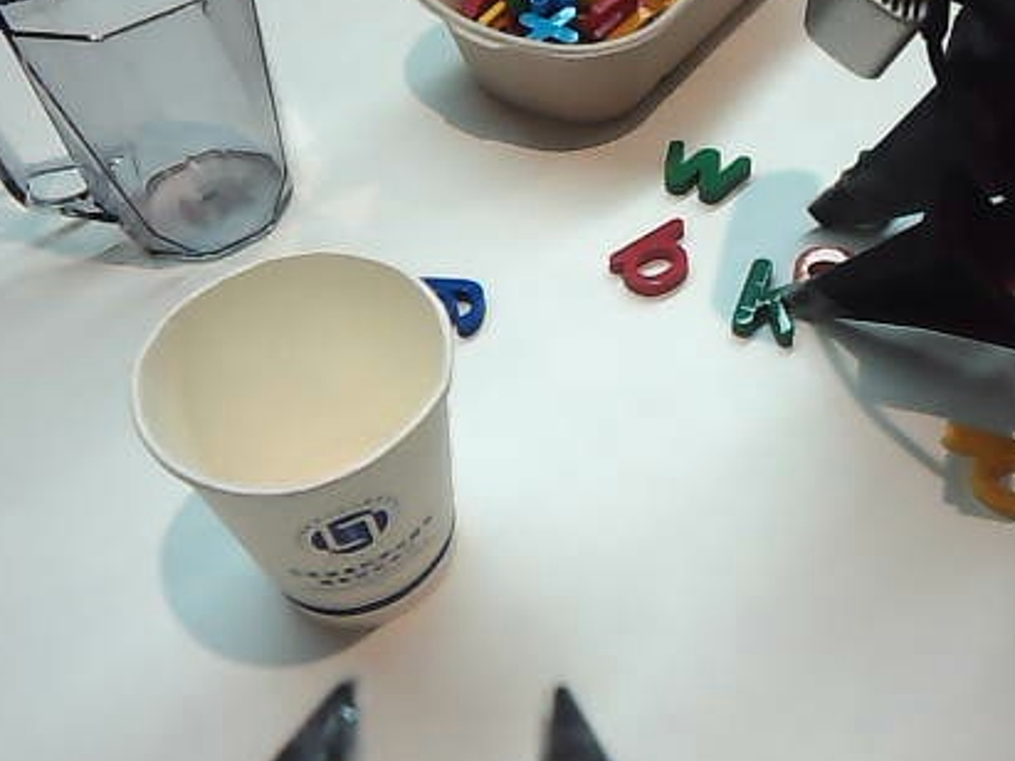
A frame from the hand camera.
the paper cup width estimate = 0.096 meters
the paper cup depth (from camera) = 0.317 meters
